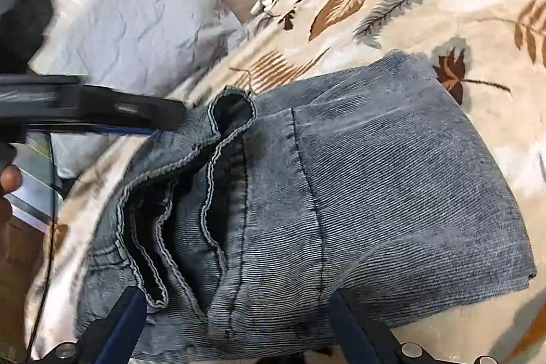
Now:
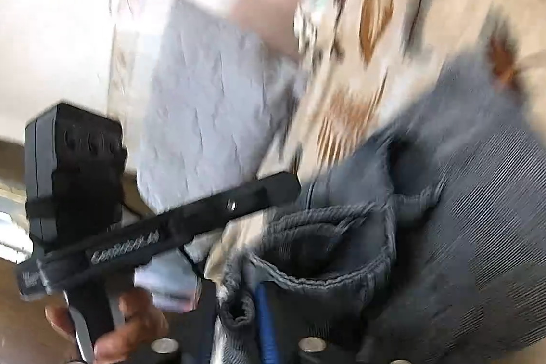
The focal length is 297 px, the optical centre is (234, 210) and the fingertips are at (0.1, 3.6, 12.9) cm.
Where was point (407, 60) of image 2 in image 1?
[353, 44]
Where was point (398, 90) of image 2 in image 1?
[332, 63]
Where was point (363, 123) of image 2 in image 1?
[283, 82]
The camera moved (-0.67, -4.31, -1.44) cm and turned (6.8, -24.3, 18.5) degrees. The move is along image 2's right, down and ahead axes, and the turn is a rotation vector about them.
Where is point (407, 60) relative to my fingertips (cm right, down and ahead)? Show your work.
In image 1: (353, 44)
Lens distortion: too large to triangulate
Depth ≈ 22.3 cm
Right of the camera ≈ 16.7 cm
Down from the camera ≈ -14.5 cm
Offset = (right, down, depth) - fingertips = (16.7, -14.5, 22.3) - (0.1, 3.6, 12.9) = (16.6, -18.1, 9.4) cm
Between the fingers? no
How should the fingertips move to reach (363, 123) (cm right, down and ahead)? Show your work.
In image 1: (283, 82)
Lens distortion: large, but it mostly cancels out here
Corrected for the turn = (283, 82) rotated by (-6.8, 24.3, -18.5) degrees = (377, 76)
Parallax in y = 76 - 123 = -47 px
Pixels from centre = 76 - 210 = -134 px
Depth = (focal length × move down - pixels from centre × move ahead) / parallax = (297 × (-4.31) - (-134) × (-1.44)) / (-47) = (-1280.07 - 192.96) / (-47) = -1473.03 / (-47) = 31.3 cm
Right of the camera ≈ 15.2 cm
Down from the camera ≈ -10.2 cm
Offset = (right, down, depth) - fingertips = (15.2, -10.2, 31.3) - (0.1, 3.6, 12.9) = (15.1, -13.8, 18.4) cm
Between the fingers? no
